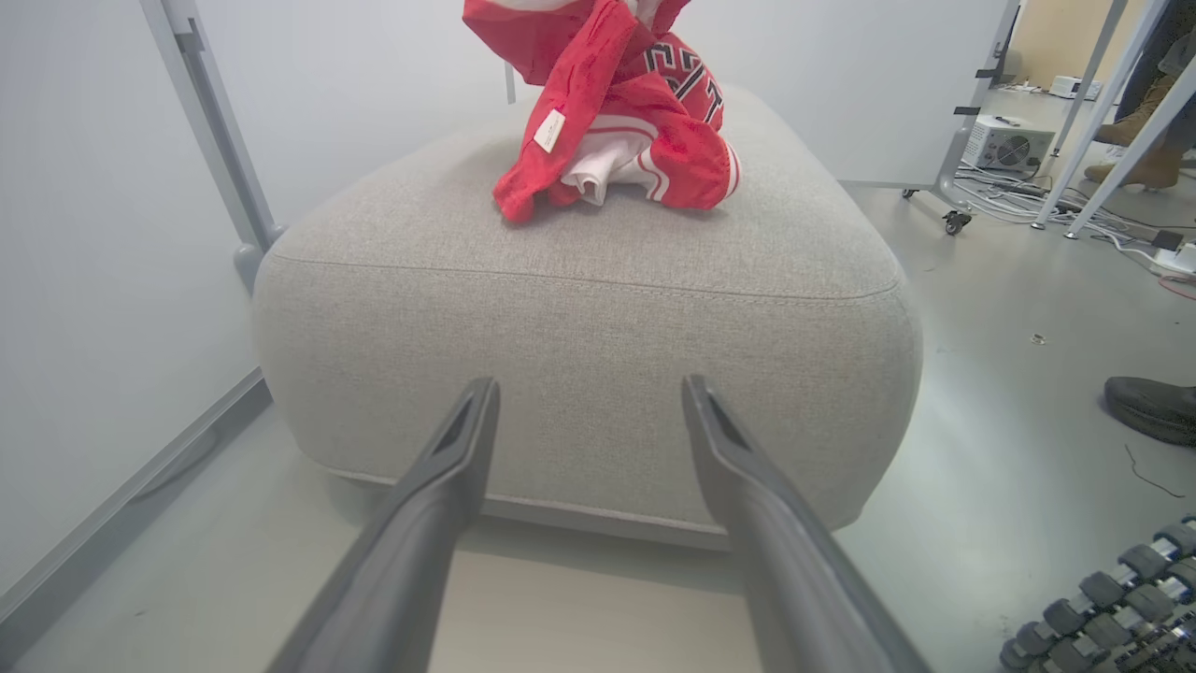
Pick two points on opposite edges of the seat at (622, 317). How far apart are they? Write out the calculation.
Actual span ≈ 52.1 cm
Edge pixels: (253, 328), (917, 310)
Span in pixels = √((917 - 253)² + (328 - 310)²) = 664 px
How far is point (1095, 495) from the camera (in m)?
0.556
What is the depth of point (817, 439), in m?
0.322
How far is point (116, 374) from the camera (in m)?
0.469
